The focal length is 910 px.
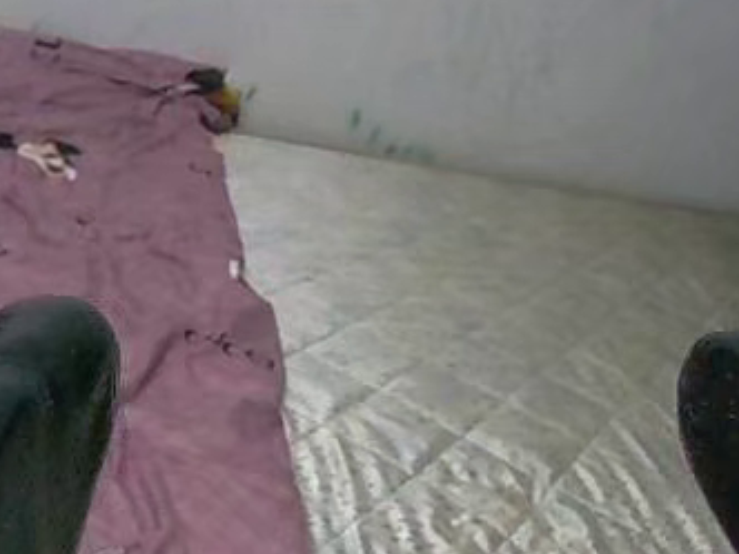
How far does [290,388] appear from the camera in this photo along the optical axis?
85.0 cm

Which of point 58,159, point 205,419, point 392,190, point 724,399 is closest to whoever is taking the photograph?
point 724,399

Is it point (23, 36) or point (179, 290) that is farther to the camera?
point (23, 36)

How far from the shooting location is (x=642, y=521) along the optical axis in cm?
80.7

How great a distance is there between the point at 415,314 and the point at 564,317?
0.221 m

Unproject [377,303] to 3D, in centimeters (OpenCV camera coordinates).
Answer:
(0.9, 3.2, 105.1)

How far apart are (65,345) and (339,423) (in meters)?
0.746

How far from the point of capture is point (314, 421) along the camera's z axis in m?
0.816

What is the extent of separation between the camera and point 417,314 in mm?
1053

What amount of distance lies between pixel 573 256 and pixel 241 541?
2.851 feet

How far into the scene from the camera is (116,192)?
1.081 meters

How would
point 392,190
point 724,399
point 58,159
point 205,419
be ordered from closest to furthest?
point 724,399 < point 205,419 < point 58,159 < point 392,190

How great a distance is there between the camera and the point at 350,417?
0.834 m

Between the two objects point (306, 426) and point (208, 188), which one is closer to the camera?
point (306, 426)

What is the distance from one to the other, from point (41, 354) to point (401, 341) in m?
0.910

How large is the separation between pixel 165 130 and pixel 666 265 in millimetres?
790

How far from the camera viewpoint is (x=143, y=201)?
3.532 feet

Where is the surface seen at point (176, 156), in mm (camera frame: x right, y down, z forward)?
(-262, -162, 1227)

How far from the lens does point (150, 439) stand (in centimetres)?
70.1

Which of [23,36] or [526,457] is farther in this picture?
[23,36]

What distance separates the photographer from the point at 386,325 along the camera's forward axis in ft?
3.316

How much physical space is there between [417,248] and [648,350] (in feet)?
1.074

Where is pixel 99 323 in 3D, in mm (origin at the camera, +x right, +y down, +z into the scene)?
(-29, 5, 97)
